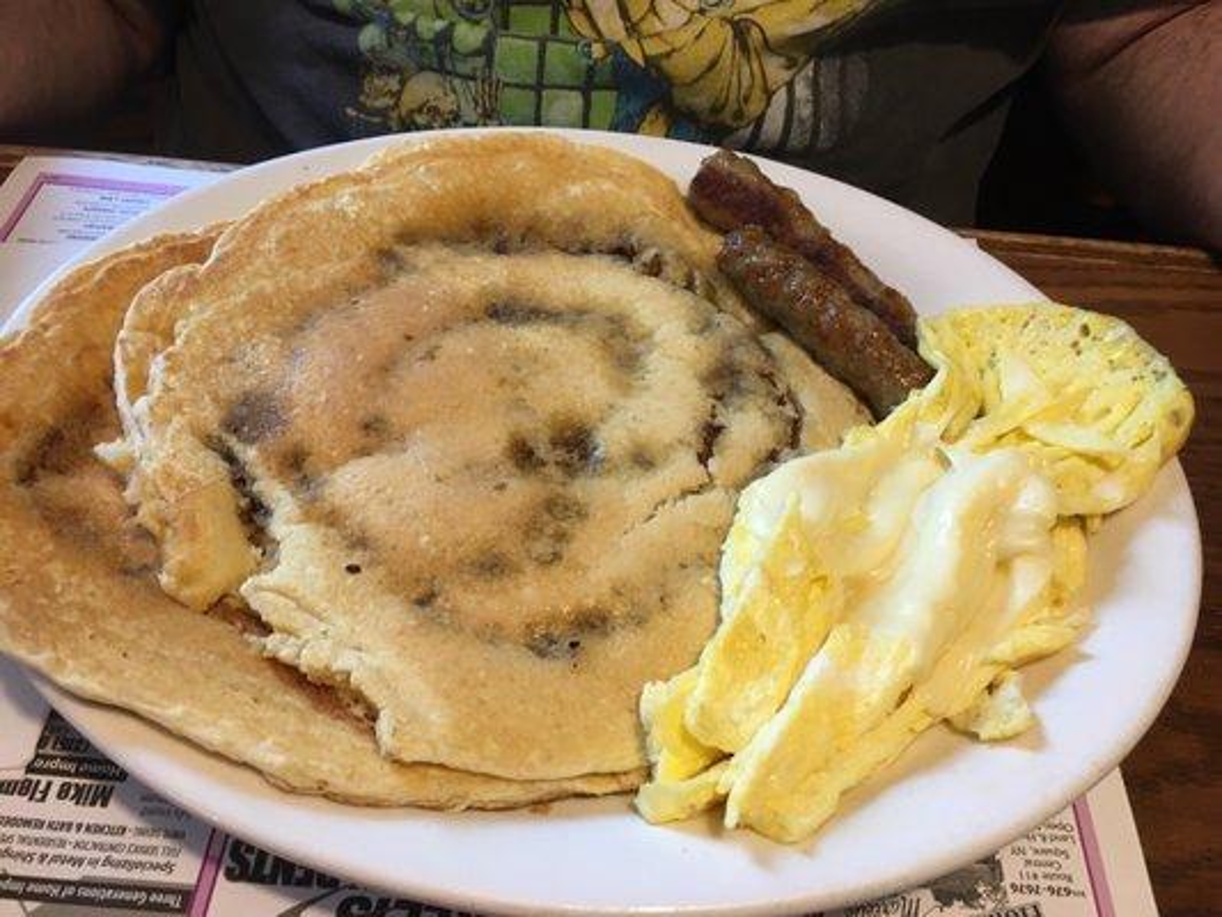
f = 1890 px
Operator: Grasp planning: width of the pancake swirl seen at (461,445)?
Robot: Approx. 15.7 centimeters
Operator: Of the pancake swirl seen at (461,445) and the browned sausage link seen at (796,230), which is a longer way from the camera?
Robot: The browned sausage link
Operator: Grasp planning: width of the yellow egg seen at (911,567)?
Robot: Approx. 8.2 centimeters
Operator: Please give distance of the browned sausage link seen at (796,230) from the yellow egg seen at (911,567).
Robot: Approx. 13.2 centimeters
